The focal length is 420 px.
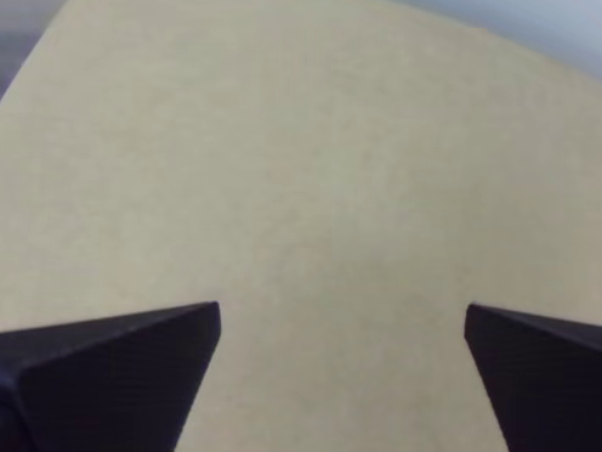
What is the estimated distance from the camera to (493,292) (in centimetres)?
30.5

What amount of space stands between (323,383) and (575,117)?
1.341 ft

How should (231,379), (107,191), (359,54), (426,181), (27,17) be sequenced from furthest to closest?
(27,17), (359,54), (426,181), (107,191), (231,379)

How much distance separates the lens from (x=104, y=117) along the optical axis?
0.319 metres

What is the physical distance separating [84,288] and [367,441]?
219mm

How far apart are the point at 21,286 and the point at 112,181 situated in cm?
10.8

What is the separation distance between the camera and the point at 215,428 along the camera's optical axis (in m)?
0.244

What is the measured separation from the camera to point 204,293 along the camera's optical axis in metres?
0.277

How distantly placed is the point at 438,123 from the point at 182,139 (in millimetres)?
226

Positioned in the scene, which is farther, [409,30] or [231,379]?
[409,30]

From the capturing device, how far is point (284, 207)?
309 millimetres

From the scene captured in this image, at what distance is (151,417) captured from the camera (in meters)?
0.075

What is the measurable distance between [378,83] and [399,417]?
0.287 meters

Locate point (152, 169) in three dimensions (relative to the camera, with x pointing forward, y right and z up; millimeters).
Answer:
(307, -115, 42)

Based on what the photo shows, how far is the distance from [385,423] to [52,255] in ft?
0.863

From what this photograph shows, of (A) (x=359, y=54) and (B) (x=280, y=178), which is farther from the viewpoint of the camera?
(A) (x=359, y=54)

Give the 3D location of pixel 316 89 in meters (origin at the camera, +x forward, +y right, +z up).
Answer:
(0.356, 0.012, 0.120)

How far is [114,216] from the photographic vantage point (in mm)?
288

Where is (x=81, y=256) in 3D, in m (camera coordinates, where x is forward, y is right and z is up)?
(0.274, -0.159, -0.023)

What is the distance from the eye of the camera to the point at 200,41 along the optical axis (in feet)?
1.191

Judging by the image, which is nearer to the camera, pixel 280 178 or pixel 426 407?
pixel 426 407

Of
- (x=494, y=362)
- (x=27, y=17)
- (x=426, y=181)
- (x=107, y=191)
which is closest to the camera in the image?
(x=494, y=362)

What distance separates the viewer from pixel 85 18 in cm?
36.0
